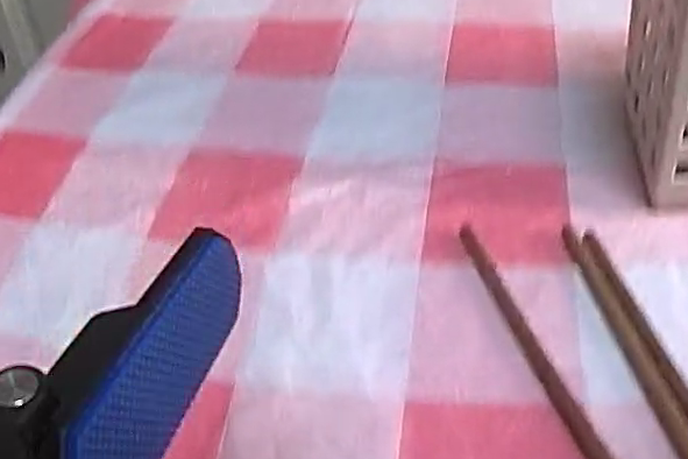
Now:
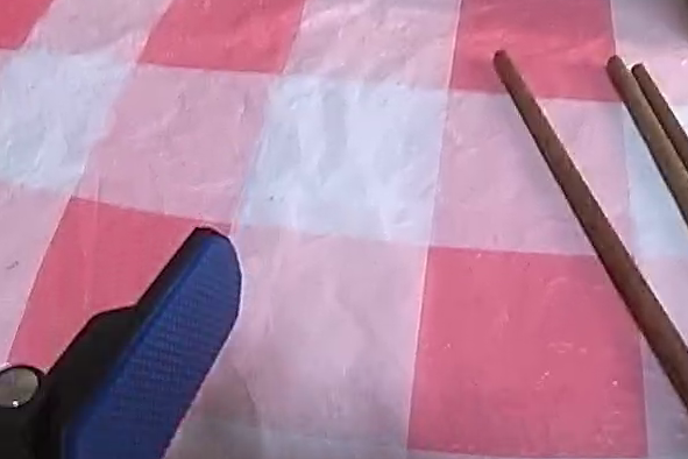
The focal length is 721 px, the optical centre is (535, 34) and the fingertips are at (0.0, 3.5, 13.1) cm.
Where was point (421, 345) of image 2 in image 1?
out of view
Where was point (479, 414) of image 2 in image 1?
out of view
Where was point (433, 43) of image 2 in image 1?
[407, 219]
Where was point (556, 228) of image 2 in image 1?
[515, 380]
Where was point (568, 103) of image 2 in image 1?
[527, 269]
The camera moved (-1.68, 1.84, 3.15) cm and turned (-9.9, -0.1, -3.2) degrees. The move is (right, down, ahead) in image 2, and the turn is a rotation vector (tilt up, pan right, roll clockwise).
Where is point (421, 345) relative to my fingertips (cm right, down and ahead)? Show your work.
Same point in image 1: out of view, so can't triangulate
Depth by eye ≈ 16.4 cm
Right of the camera ≈ -2.8 cm
Down from the camera ≈ 7.6 cm
Offset = (right, down, depth) - fingertips = (-2.8, 7.6, 16.4) - (0.0, 3.5, 13.1) = (-2.8, 4.1, 3.3) cm
Would the fingertips close on that exact spot? no
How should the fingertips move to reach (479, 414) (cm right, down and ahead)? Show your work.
Same point in image 1: out of view, so can't triangulate
Depth by eye ≈ 15.2 cm
Right of the camera ≈ -1.3 cm
Down from the camera ≈ 8.9 cm
Offset = (right, down, depth) - fingertips = (-1.3, 8.9, 15.2) - (0.0, 3.5, 13.1) = (-1.3, 5.4, 2.1) cm
Would the fingertips close on that exact spot? no
